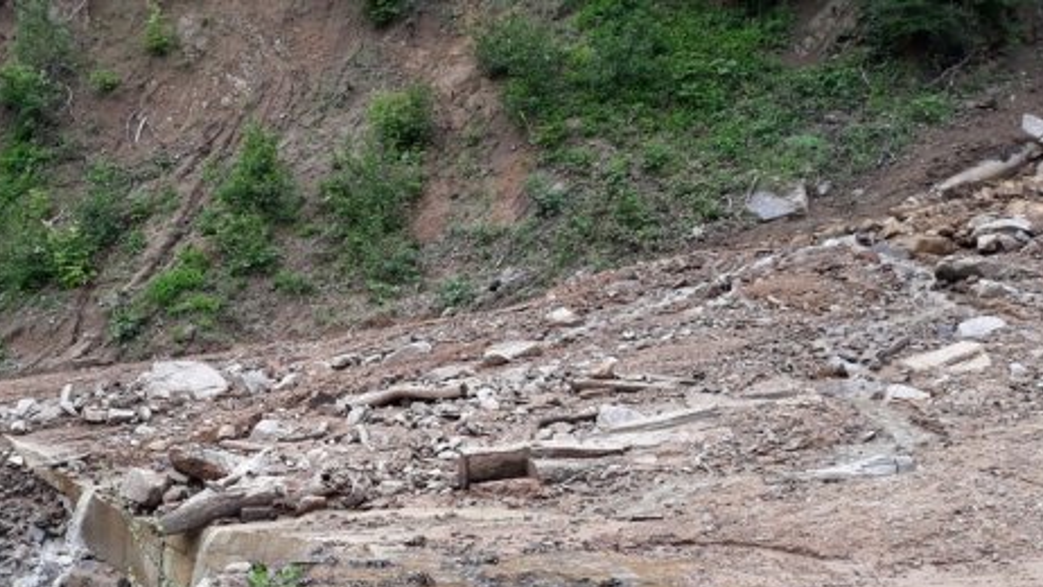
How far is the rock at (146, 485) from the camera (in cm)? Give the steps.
Opposite edges: (117, 486), (169, 486)
Real span ≈ 34.1 cm
Span in the image = 169 - 117 = 52 px
Focal length ≈ 1280 px
Depth = focal length * real span / span in the image = 1280 * 34.1 / 52 = 839.4 cm
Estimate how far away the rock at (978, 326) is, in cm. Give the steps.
Opposite edges: (956, 333), (1006, 322)
Real span ≈ 35.0 cm
Span in the image = sqrt((1006 - 956)^2 + (333 - 322)^2) = 51 px
Depth = focal length * real span / span in the image = 1280 * 35.0 / 51 = 878.4 cm
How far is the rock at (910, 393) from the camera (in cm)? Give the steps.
Opposite edges: (884, 392), (930, 395)
Real span ≈ 28.9 cm
Span in the image = sqrt((930 - 884)^2 + (395 - 392)^2) = 46 px
Depth = focal length * real span / span in the image = 1280 * 28.9 / 46 = 804.2 cm
